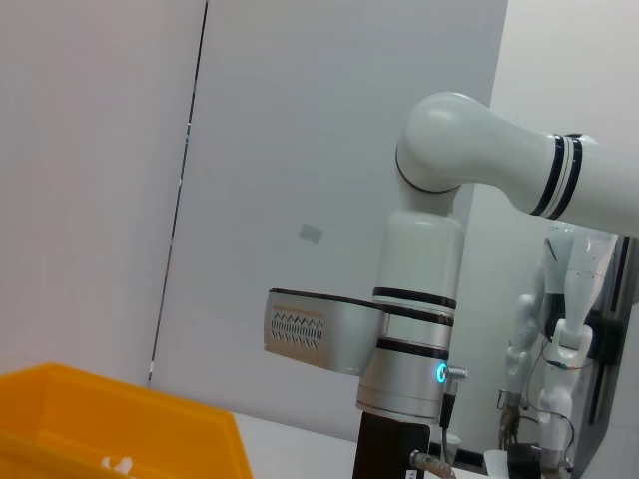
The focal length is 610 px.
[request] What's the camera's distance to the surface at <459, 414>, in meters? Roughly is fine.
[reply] Somewhere near 2.62 meters.
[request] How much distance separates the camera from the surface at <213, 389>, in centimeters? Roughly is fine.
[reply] I'd say 86 centimeters.
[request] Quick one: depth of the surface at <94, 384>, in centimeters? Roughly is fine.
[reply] About 53 centimeters from the camera.
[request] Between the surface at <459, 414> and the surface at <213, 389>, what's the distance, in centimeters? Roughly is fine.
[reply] About 199 centimeters.
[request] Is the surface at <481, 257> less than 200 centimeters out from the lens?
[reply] No
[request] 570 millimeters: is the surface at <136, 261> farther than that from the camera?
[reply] Yes
